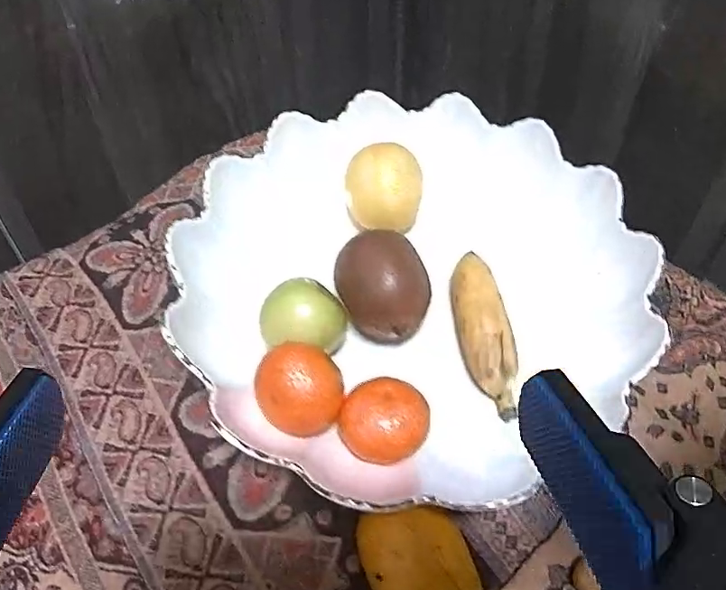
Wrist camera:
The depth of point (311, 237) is 14.5 inches.
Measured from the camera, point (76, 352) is 12.8 inches away.
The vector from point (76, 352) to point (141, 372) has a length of 1.9 inches.
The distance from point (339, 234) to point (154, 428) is 6.9 inches.
